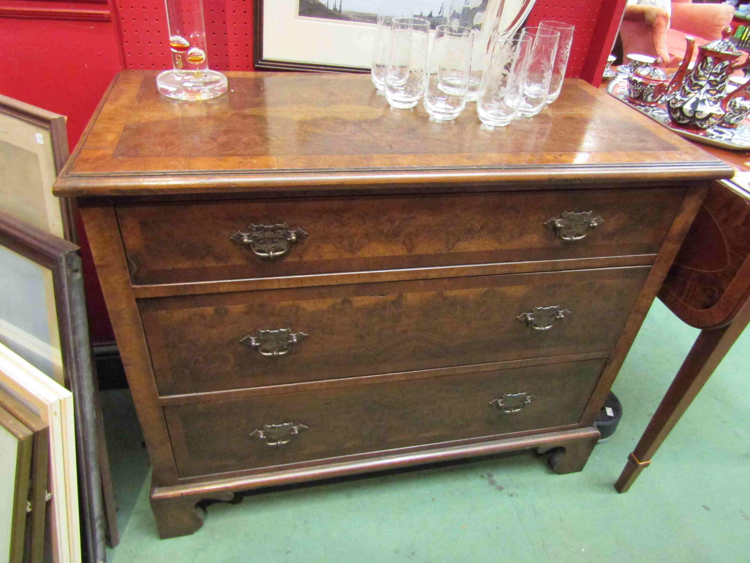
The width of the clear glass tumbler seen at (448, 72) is 0.060 m.
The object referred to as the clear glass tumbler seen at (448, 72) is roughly 0.137 m long.
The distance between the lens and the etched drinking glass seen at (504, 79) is 1.028 m.
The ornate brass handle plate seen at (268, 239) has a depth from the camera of 0.869 m.
